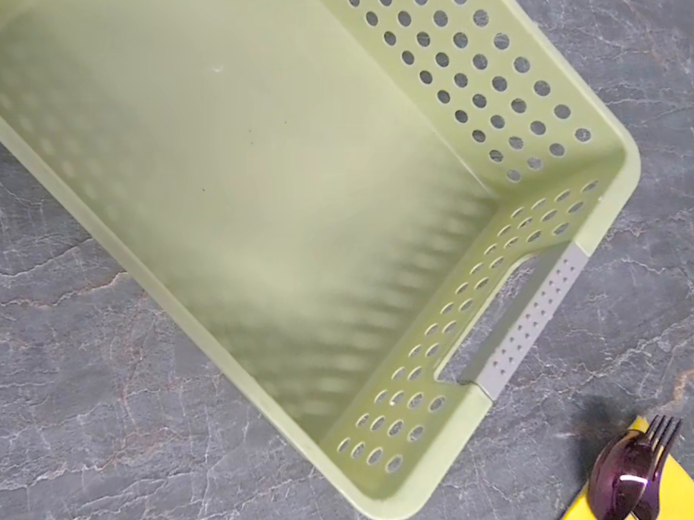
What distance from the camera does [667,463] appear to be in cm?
34.7

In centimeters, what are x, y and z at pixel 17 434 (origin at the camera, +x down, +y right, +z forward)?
(7.6, -15.3, 21.0)

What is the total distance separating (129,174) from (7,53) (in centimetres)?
8.6

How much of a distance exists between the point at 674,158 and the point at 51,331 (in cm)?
42.5

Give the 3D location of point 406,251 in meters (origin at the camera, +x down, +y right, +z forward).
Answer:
(-0.004, 0.031, 0.305)

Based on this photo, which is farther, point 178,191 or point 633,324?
point 633,324

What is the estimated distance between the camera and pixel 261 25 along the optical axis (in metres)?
0.298

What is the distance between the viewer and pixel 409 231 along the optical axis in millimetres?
309

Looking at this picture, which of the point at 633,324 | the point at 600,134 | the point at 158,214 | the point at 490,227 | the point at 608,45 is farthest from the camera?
the point at 608,45

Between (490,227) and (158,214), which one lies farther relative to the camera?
(490,227)

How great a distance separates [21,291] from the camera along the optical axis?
0.223m

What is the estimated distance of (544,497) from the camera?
311mm

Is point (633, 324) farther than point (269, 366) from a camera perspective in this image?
Yes

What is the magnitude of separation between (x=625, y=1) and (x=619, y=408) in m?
0.280

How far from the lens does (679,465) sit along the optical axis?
1.147 ft

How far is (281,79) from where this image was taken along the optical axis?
11.66 inches

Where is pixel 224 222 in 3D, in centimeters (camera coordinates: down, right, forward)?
(-1.9, -6.7, 26.6)

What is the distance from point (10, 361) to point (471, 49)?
0.895 feet

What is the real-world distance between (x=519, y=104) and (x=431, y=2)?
6.9 cm

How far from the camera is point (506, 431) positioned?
0.311 m

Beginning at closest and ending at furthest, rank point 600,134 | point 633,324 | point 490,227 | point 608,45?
1. point 600,134
2. point 490,227
3. point 633,324
4. point 608,45

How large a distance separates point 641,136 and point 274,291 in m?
0.290

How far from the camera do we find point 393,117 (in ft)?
1.050
